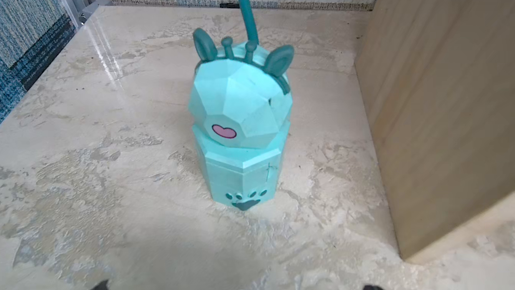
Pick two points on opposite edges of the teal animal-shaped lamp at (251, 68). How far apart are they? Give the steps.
True span ≈ 4.6 cm
Opposite edges: (196, 65), (285, 71)
Span in pixels = √((285 - 196)² + (71 - 65)²) = 89 px
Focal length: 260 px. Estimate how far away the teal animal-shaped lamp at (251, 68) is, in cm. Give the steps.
Distance from the camera = focal length · true span / span in pixels = 260 · 4.6 / 89 = 13.4 cm
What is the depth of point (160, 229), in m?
0.177
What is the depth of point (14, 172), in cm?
21.0
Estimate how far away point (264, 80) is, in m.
0.126
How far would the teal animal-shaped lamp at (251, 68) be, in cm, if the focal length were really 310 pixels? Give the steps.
Distance from the camera = focal length · true span / span in pixels = 310 · 4.6 / 89 = 16.0 cm
